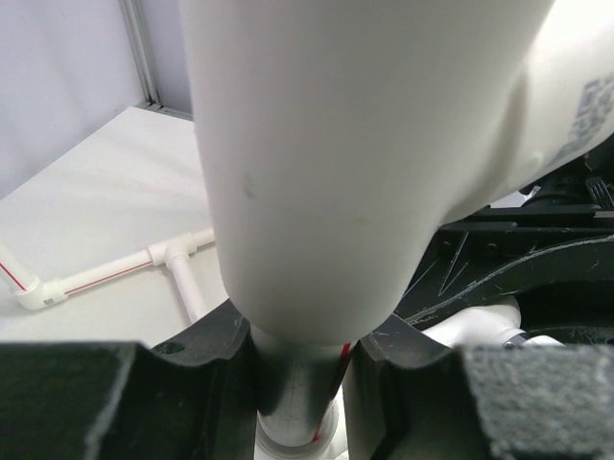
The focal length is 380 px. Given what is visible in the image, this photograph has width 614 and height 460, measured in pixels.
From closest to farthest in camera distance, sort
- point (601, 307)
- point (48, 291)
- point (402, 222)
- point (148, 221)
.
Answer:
point (402, 222) → point (601, 307) → point (48, 291) → point (148, 221)

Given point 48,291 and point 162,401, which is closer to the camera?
point 162,401

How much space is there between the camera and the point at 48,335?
493 mm

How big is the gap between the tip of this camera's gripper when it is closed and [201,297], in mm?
420

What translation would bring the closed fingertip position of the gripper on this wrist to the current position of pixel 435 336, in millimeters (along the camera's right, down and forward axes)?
(67, 36, 44)

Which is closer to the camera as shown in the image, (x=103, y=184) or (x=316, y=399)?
(x=316, y=399)

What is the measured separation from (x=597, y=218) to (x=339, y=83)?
19.3 cm

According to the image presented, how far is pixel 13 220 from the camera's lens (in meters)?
0.62

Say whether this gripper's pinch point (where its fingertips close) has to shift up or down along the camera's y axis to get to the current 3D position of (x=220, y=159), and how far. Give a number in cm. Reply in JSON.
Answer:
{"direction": "up", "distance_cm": 2.9}

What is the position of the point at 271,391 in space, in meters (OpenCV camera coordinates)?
(-0.011, 0.043, 0.102)

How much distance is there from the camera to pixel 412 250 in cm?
6.6

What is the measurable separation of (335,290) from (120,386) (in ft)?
0.13

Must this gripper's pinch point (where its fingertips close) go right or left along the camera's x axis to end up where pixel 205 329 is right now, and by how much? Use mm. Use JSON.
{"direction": "left", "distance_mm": 23}

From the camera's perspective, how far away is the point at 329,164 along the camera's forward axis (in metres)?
0.05

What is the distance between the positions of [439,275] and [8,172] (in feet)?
2.56

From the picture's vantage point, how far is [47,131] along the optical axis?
721 millimetres

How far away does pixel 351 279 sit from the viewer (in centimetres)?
6.4

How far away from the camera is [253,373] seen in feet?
0.28

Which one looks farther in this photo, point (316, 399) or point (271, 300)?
point (316, 399)

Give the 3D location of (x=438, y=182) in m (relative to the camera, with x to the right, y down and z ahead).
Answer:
(0.019, -0.008, 0.056)

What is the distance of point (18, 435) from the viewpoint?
30 mm

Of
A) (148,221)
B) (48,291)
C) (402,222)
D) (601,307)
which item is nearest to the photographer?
(402,222)

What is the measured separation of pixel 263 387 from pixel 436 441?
68 mm

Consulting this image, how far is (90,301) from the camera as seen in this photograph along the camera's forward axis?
533mm

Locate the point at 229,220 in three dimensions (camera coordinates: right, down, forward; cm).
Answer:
(-1.4, -0.2, 6.3)

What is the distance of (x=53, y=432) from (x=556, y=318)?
0.758 feet

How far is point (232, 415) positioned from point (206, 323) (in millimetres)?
32
